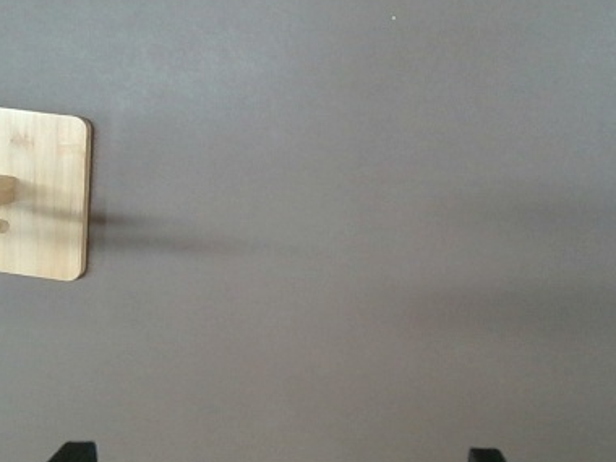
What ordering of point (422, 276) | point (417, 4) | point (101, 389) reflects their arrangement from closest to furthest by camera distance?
point (417, 4), point (422, 276), point (101, 389)

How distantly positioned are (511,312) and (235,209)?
0.929ft

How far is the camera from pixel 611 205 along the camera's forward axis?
0.58 metres

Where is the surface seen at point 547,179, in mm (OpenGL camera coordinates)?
(222, 48, -578)

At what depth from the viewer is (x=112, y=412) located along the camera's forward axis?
64.8 cm

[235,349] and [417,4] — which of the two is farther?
[235,349]

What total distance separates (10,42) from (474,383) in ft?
1.80

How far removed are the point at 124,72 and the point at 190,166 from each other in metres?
0.10

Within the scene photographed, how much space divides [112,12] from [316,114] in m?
0.21

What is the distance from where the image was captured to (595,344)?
0.60 metres

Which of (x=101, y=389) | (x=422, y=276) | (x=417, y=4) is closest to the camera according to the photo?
(x=417, y=4)

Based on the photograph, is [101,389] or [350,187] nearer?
[350,187]

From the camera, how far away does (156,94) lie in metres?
0.59

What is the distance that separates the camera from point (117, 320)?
63.1 cm

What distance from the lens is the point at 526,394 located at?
2.011 feet

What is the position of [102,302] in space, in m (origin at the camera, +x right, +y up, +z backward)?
(-0.204, -0.071, -0.629)

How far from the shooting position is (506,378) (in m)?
0.61

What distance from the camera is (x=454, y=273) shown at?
599 millimetres

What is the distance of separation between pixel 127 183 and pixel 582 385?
0.49 metres

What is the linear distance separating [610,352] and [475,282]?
0.493 feet

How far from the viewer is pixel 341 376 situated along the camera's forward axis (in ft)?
2.05

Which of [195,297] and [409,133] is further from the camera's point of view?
[195,297]

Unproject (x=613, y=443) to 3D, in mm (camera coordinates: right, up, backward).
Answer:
(307, -213, -615)
